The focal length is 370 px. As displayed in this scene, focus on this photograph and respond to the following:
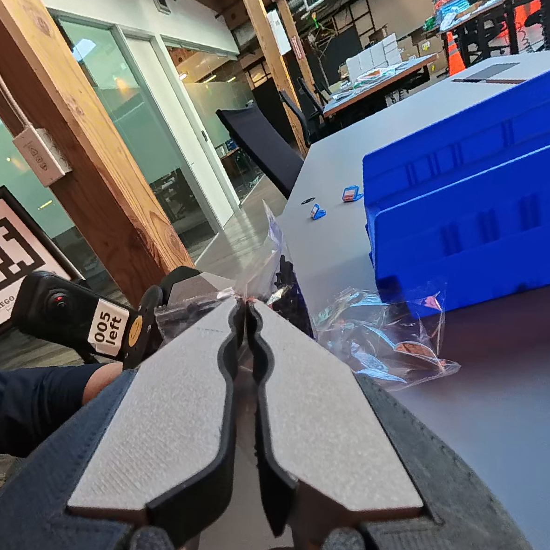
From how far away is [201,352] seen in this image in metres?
0.099

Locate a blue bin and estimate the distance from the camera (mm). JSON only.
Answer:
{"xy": [524, 189], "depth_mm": 259}

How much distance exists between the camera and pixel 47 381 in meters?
0.431

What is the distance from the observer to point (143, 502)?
57 mm

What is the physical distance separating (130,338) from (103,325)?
25mm

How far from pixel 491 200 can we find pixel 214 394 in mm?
246

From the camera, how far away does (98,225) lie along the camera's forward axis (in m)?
1.000

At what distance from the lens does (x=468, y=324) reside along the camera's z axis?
0.955 ft

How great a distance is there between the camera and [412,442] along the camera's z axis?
0.074 m

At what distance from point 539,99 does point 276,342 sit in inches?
17.33

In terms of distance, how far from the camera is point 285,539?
188 mm

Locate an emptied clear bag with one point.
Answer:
[384,334]

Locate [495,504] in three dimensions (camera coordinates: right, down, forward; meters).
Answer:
(0.038, 0.041, 0.063)

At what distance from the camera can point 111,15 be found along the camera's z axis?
14.124ft

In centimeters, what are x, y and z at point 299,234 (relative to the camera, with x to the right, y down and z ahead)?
(3.7, -6.0, 67.8)

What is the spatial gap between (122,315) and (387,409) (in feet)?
0.844
